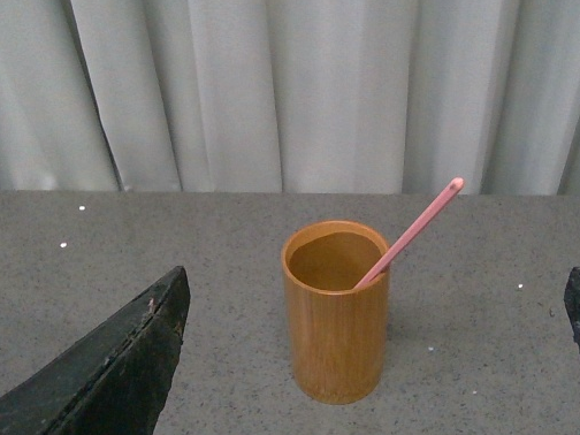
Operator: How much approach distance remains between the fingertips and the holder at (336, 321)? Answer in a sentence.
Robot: The along-axis distance from the fingertips to the holder at (336, 321) works out to 15.4 centimeters.
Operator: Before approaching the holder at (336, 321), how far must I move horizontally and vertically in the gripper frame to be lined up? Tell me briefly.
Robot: The gripper should go 0.4 centimeters left and 18.3 centimeters down.
